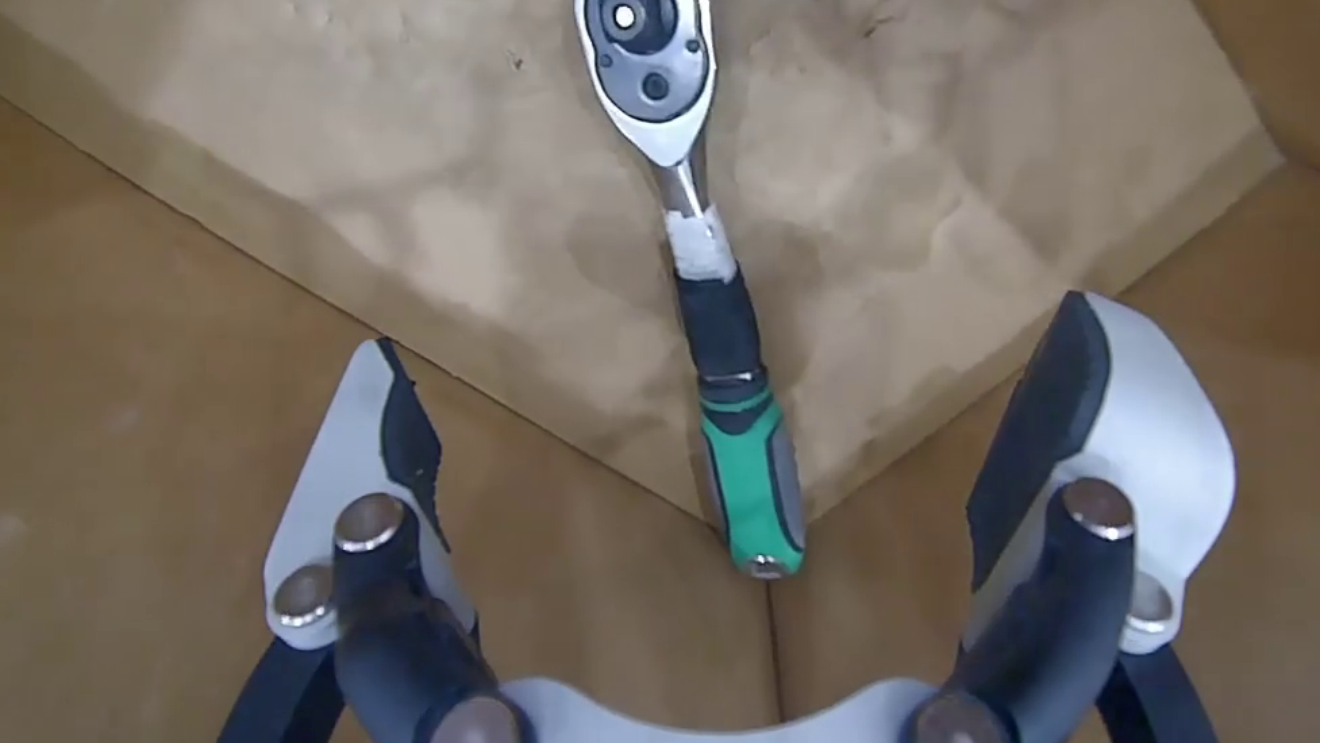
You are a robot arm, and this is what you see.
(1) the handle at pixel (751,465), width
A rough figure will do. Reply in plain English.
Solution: Edge to edge, the handle at pixel (751,465) spans 24 mm.
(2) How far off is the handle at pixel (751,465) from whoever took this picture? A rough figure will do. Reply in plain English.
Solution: The image puts the handle at pixel (751,465) at a depth of 203 mm.
